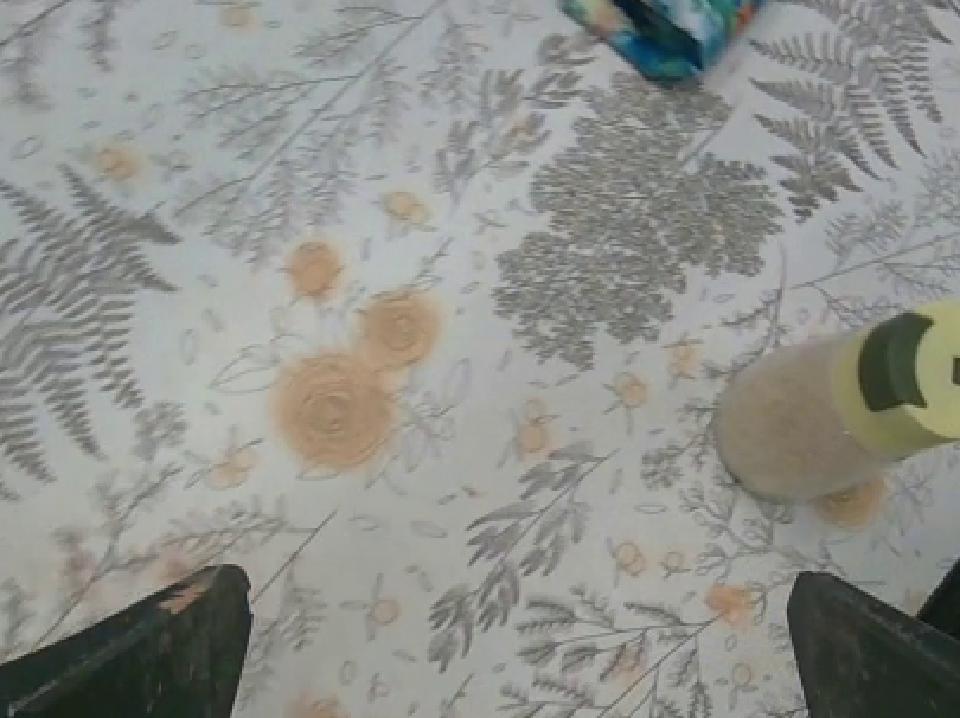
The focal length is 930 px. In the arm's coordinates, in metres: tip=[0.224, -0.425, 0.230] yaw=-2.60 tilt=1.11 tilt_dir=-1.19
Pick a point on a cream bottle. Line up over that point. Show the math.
Cream bottle: pixel (866, 396)
Spot straight below the gripper: (356, 638)
Gap right in the image ≈ 0.150 m
Gap up in the image ≈ 0.077 m
Image right, in the arm's axes = (cos(yaw), sin(yaw)) = (cos(-2.60), sin(-2.60)) = (-0.857, -0.516)
Image up, in the arm's axes = (-sin(yaw), cos(yaw)) = (0.516, -0.857)
Move = gap right · image right + gap up · image up = 0.150 · (-0.857, -0.516) + 0.077 · (0.516, -0.857) = (-0.089, -0.143) m
Goal = tip + move = (0.224, -0.425) + (-0.089, -0.143) = (0.135, -0.568) m
Distance to move = √((-0.089)² + (-0.143)²) = 0.168 m
Lined up to begin with (within 0.02 m)? 0.168 ≥ 0.02, so no
